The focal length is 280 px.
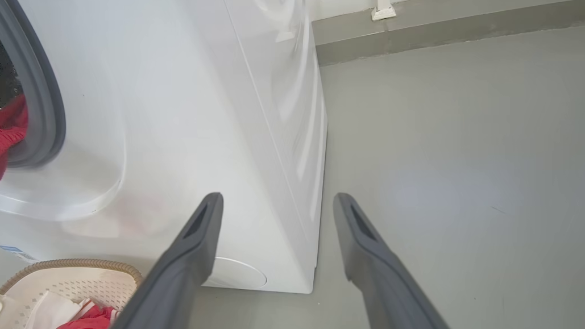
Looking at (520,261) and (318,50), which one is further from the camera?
(318,50)

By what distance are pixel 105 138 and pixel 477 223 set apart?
46.1cm

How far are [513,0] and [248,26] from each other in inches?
31.85

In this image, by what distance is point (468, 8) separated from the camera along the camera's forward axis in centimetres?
70.6

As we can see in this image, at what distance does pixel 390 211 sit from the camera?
44.7 centimetres

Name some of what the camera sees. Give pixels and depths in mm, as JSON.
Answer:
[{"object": "washing machine", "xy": [224, 94], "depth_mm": 155}]

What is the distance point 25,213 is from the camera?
0.314 metres

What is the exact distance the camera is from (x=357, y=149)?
1.816 ft

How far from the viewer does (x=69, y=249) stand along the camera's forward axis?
37.4 cm

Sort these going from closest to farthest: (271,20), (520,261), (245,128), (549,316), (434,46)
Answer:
(245,128), (271,20), (549,316), (520,261), (434,46)

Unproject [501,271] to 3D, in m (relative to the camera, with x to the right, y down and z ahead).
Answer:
(0.254, 0.130, 0.358)

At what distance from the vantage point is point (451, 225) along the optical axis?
41.2cm

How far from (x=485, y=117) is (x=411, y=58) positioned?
26.9 centimetres

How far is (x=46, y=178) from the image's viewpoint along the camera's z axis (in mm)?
274

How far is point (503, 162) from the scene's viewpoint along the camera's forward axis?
0.459 m

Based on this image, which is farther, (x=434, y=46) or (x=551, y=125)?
(x=434, y=46)

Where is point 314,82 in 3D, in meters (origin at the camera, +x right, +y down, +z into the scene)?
(0.036, -0.140, 0.470)

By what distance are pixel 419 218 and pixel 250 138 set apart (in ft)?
1.105
